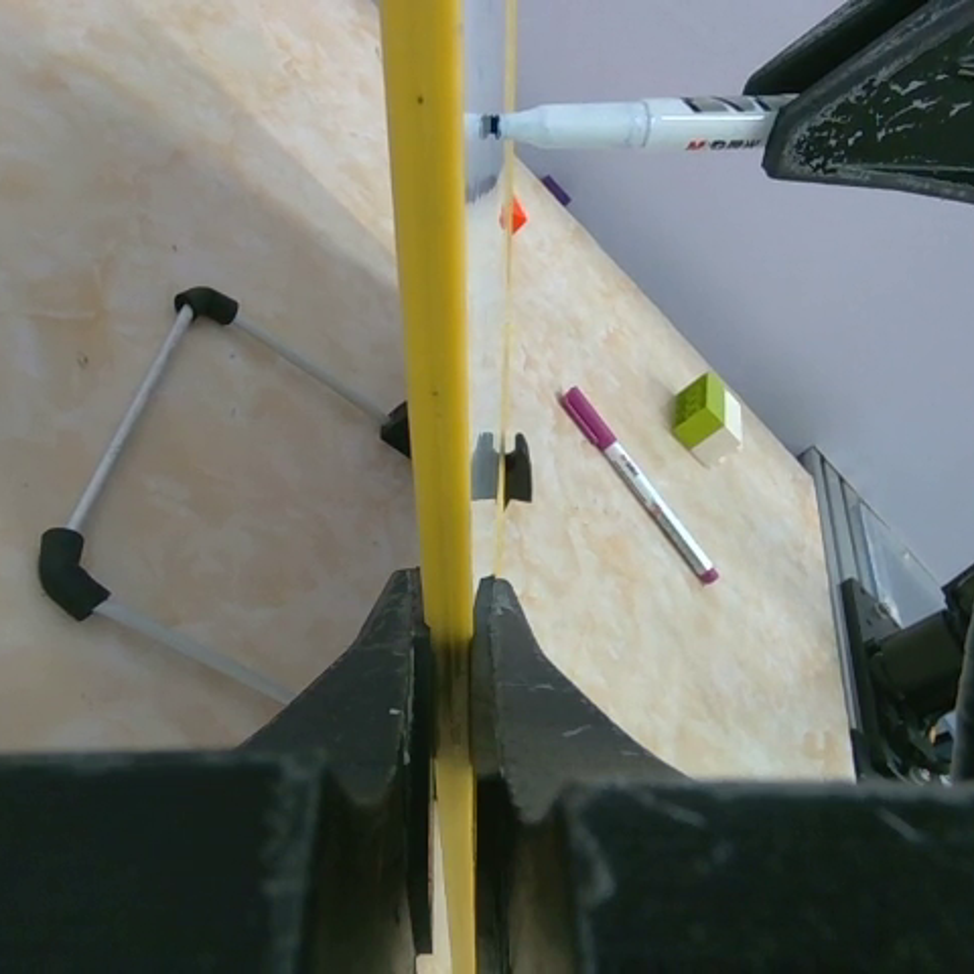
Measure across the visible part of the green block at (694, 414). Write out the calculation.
Real size ≈ 4.9 cm
Edge pixels: (671, 430), (725, 393)
Apparent size = sqrt((725 - 671)^2 + (430 - 393)^2) = 65 px
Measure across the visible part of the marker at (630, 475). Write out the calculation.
Real size ≈ 14.2 cm
Edge pixels: (566, 392), (713, 581)
Apparent size = sqrt((713 - 566)^2 + (581 - 392)^2) = 239 px
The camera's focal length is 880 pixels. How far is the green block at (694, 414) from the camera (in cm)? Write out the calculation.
Depth = focal length * real size / apparent size = 880 * 4.9 / 65 = 66.3 cm
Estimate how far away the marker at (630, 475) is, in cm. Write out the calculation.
Depth = focal length * real size / apparent size = 880 * 14.2 / 239 = 52.3 cm
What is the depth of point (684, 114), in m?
0.172
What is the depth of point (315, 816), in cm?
3.5
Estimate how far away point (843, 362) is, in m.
0.828
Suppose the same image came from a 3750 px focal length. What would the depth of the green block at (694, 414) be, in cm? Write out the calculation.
Depth = focal length * real size / apparent size = 3750 * 4.9 / 65 = 282.7 cm
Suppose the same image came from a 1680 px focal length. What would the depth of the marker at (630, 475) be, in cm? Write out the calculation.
Depth = focal length * real size / apparent size = 1680 * 14.2 / 239 = 99.8 cm
